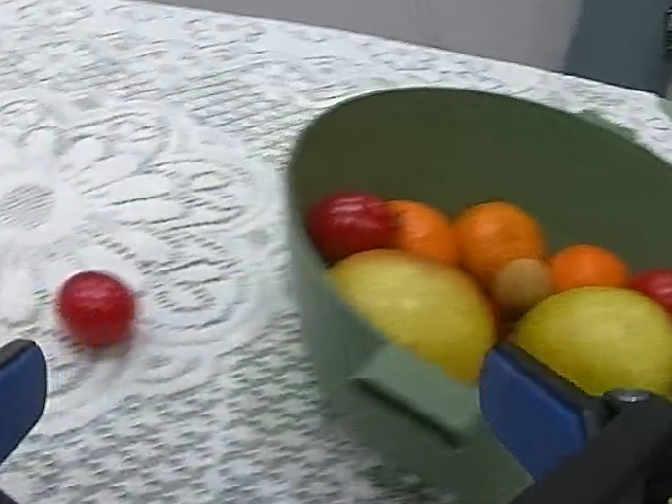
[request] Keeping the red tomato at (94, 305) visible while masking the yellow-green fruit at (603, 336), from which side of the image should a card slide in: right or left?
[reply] Right
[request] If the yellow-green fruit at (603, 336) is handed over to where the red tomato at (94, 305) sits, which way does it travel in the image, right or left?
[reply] Left
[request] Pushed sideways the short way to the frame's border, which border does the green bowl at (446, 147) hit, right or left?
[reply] Right
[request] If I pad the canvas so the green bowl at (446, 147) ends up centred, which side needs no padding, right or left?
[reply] Left
